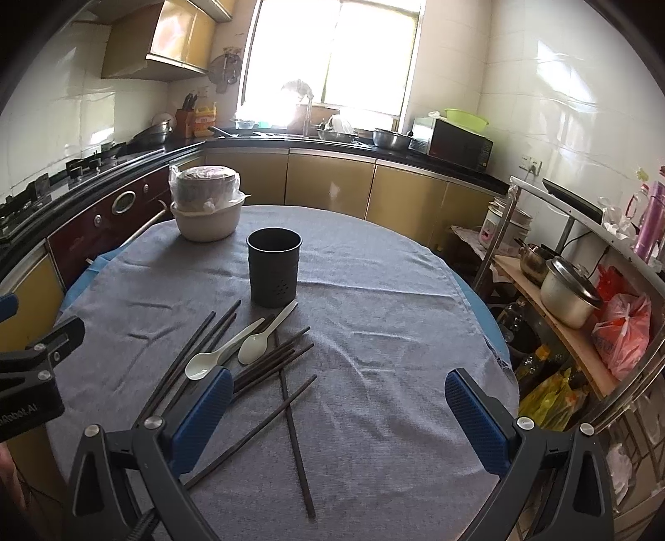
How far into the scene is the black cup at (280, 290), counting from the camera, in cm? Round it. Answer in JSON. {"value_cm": 37}
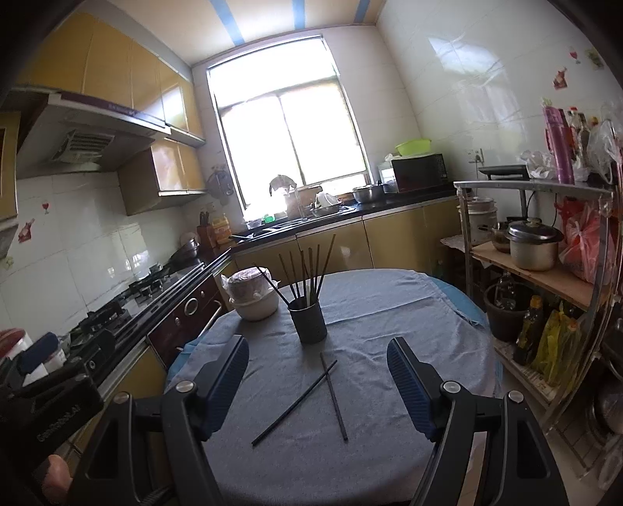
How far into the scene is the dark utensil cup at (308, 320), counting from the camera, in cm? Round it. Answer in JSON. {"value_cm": 57}
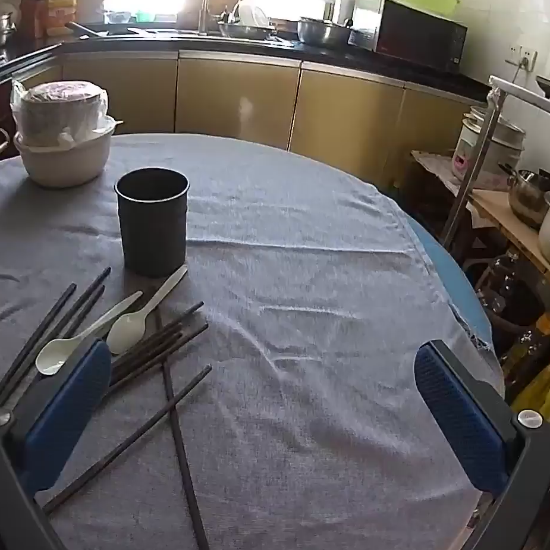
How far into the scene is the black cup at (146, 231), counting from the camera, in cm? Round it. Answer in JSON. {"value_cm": 37}
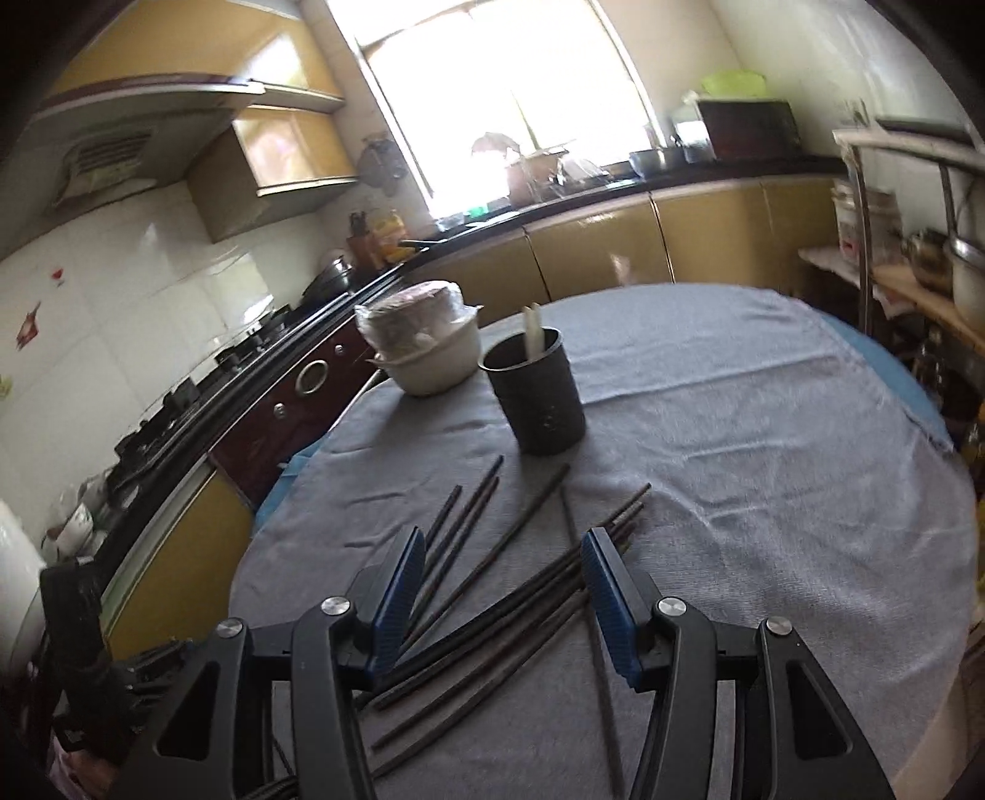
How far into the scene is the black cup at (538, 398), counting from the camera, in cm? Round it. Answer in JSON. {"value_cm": 33}
